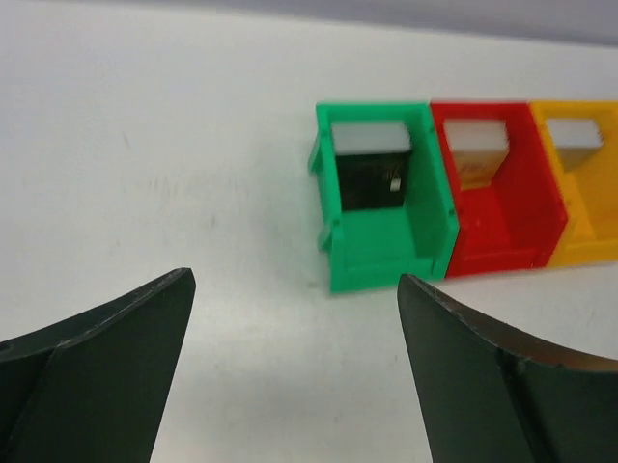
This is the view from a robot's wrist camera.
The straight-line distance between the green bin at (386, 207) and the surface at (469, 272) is 112 mm.
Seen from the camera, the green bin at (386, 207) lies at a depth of 431 mm.
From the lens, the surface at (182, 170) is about 406 mm away.
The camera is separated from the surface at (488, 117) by 412 mm.
